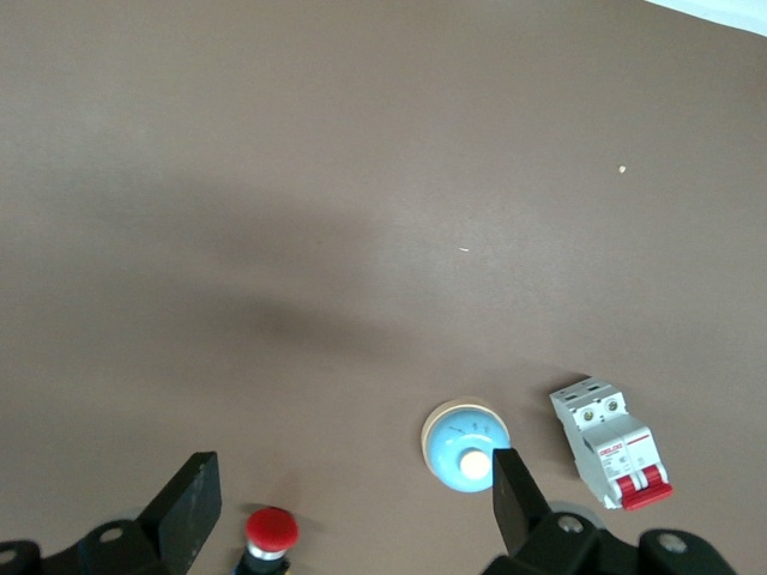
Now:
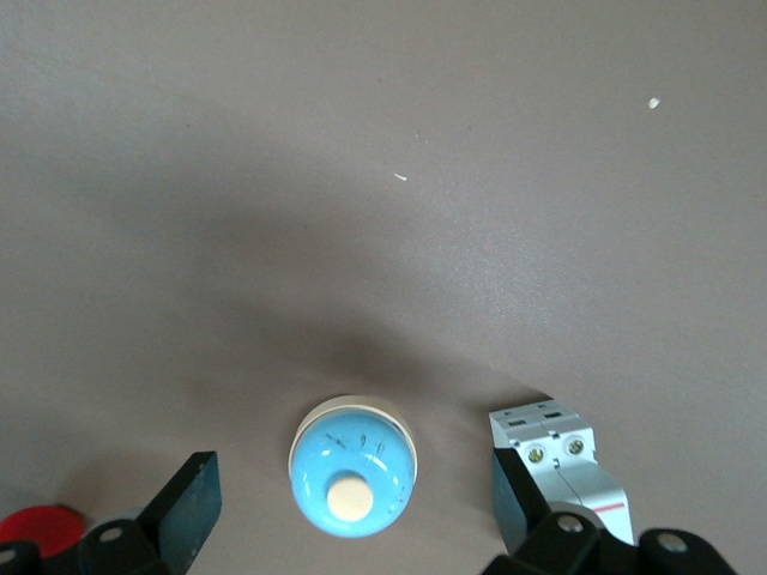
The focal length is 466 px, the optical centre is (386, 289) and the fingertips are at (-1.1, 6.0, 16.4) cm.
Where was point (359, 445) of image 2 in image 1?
[473, 430]
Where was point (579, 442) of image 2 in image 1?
[614, 402]
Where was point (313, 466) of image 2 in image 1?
[445, 449]
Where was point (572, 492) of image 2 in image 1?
[615, 434]
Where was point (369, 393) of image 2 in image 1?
[467, 395]
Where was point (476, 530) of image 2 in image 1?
[555, 476]
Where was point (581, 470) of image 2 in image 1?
[619, 419]
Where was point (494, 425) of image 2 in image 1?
[555, 402]
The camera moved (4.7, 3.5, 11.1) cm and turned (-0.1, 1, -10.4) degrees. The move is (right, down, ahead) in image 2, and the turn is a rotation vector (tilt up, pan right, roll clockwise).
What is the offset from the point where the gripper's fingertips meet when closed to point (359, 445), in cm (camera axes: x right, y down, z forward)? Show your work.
In image 1: (473, 430)
Lens distortion: small
With the camera's turn undone = (473, 430) rotated by (0.1, -1, 10.4) degrees = (438, 441)
Parallax in x = 438 - 359 = 79 px
Pixels from centre = 438 - 386 = 52 px
Depth = (focal length * move right - pixels from centre * move ahead) / parallax = (466 * 4.7 - 52 * 11.1) / 79 = (2190.2 - 577.2) / 79 = 1613 / 79 = 20.4 cm
Right of the camera = (x - centre x) * depth / focal length = (359 - 386) * 20.4 / 466 = -1.2 cm
Down from the camera = (y - centre y) * depth / focal length = (445 - 289) * 20.4 / 466 = 6.8 cm
Offset = (right, down, depth) - fingertips = (-1.2, 6.8, 20.4) - (-1.1, 6.0, 16.4) = (-0.1, 0.8, 4.0) cm
Between the fingers? no
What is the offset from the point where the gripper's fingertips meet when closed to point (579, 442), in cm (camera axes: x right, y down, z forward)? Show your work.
In image 1: (614, 402)
Lens distortion: small
With the camera's turn undone = (614, 402) rotated by (0.1, -1, 10.4) degrees = (580, 438)
Parallax in y = 438 - 442 = -4 px, too small to triangulate
Estimated depth: about 19.7 cm
Right of the camera: about 8.3 cm
Down from the camera: about 6.6 cm
Offset = (right, down, depth) - fingertips = (8.3, 6.6, 19.7) - (-1.1, 6.0, 16.4) = (9.4, 0.6, 3.3) cm
Between the fingers? no
